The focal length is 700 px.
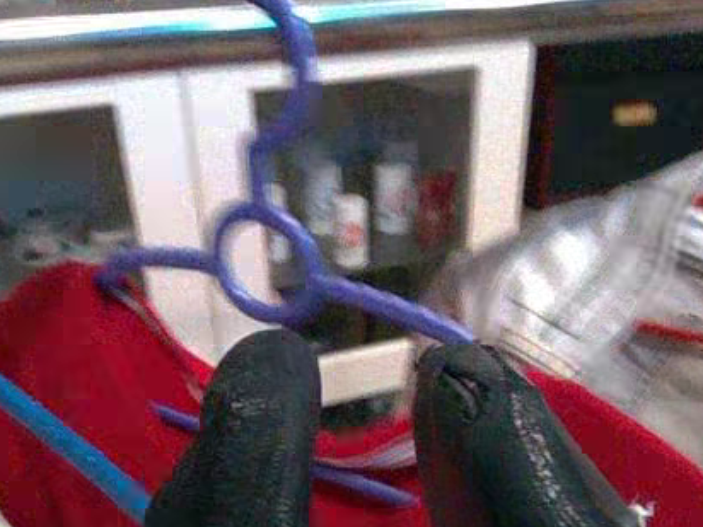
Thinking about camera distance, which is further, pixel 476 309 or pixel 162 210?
pixel 162 210

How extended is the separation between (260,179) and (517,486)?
175mm

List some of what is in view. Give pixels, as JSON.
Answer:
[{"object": "purple hanger", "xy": [275, 231]}]

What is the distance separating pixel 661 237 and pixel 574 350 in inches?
2.57

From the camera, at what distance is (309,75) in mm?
204

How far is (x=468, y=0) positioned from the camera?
0.211 m

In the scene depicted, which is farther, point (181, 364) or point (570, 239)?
point (570, 239)

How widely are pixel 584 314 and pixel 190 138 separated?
1.501ft

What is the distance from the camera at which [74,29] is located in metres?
0.185

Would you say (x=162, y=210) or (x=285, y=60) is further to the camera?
(x=162, y=210)

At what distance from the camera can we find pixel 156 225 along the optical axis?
2.246 feet

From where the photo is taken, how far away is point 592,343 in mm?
302

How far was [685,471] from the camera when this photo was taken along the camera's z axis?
7.95 inches

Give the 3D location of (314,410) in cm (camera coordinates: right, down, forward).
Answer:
(-0.4, 1.7, 7.9)

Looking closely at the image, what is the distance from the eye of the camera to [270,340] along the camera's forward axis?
9.0 cm

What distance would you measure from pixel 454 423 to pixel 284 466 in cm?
2.2

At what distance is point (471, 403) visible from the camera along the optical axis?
79 mm

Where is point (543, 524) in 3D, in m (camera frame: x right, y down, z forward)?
(0.017, 0.023, 0.061)
